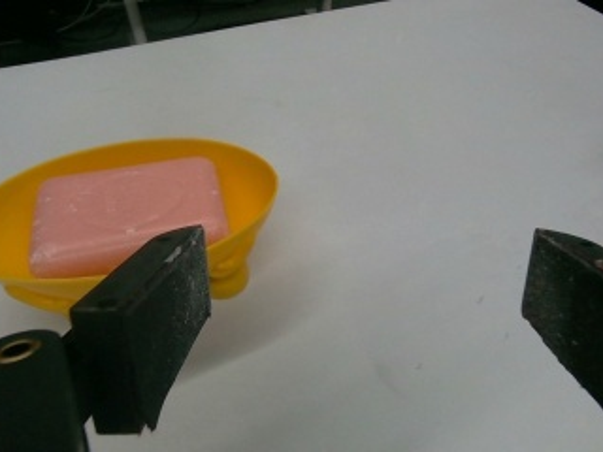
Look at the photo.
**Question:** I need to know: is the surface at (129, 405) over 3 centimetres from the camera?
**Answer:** yes

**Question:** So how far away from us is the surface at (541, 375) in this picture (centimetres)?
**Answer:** The depth is 19.3 centimetres.

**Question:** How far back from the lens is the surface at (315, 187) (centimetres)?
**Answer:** Around 26.3 centimetres.

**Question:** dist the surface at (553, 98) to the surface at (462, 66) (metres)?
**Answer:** Around 0.083 metres.

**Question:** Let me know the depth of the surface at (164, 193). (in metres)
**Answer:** Maybe 0.181 metres.

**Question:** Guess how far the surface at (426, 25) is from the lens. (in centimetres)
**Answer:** Approximately 40.9 centimetres.

